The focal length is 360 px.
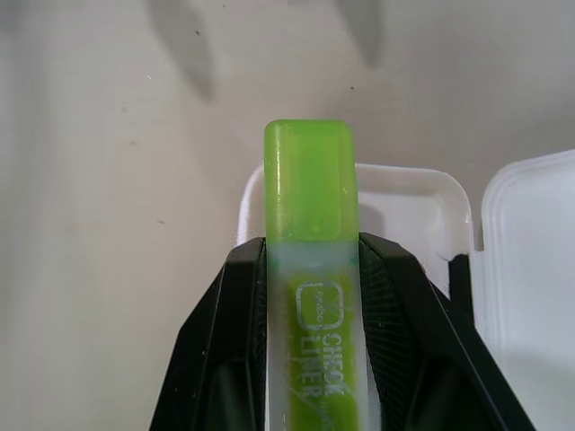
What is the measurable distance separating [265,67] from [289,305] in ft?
0.39

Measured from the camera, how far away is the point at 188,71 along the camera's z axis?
0.16 meters

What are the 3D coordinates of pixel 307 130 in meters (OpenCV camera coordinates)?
(0.007, -0.023, 0.095)

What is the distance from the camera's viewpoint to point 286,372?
83mm

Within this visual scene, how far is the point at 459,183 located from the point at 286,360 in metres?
0.11

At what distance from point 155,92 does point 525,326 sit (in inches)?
7.06

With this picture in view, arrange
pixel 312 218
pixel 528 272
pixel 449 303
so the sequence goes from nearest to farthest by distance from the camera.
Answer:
pixel 449 303
pixel 312 218
pixel 528 272

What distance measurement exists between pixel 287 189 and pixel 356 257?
0.081ft

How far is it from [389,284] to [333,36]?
13.7 cm

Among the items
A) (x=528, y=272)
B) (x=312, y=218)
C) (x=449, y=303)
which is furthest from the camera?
(x=528, y=272)

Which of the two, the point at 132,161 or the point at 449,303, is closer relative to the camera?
the point at 449,303

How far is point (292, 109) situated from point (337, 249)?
0.291 feet

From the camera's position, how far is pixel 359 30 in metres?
0.17

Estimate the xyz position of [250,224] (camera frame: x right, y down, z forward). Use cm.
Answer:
(-1.3, 0.4, 14.0)

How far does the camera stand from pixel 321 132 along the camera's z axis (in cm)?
9.5

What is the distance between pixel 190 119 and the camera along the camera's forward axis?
0.505 ft

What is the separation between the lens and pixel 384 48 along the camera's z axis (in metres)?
0.17

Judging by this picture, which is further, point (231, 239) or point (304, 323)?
point (231, 239)

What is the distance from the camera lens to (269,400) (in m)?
0.09

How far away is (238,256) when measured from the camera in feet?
0.27

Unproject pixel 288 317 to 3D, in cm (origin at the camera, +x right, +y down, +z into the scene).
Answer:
(0.1, 2.4, 8.4)

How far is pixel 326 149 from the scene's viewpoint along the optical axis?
0.09 m

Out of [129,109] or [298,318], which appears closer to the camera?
[298,318]
